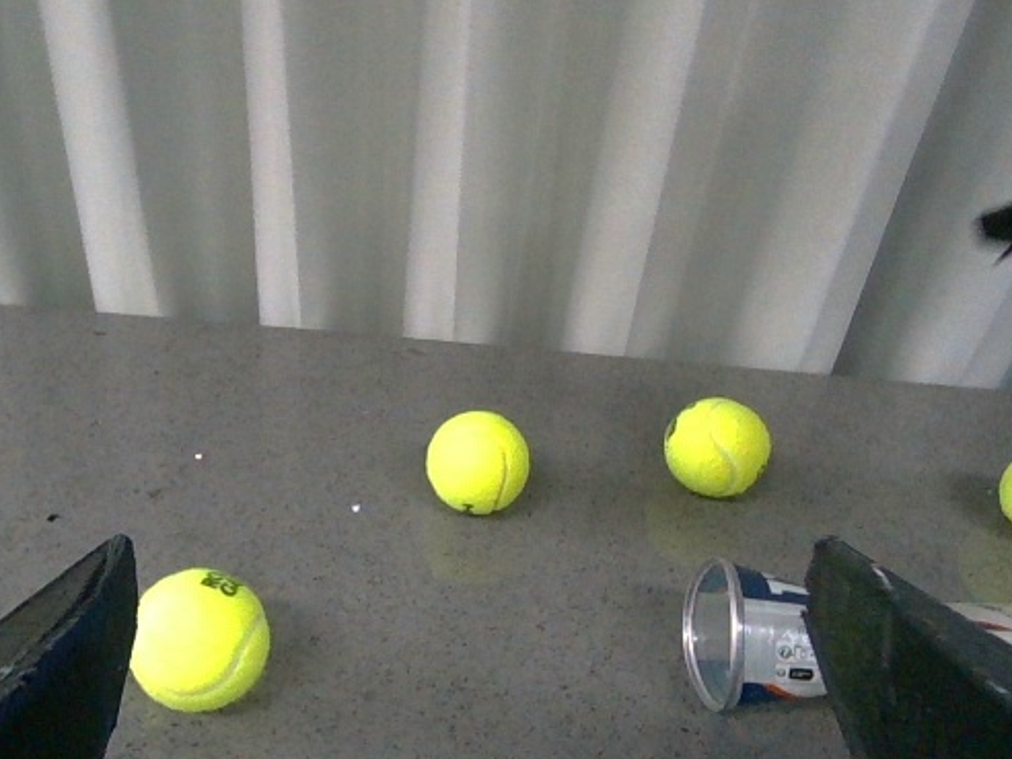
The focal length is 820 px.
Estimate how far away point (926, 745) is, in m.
0.080
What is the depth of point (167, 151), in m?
0.703
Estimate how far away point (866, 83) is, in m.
0.611
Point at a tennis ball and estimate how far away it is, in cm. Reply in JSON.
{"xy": [200, 646], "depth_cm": 37.7}
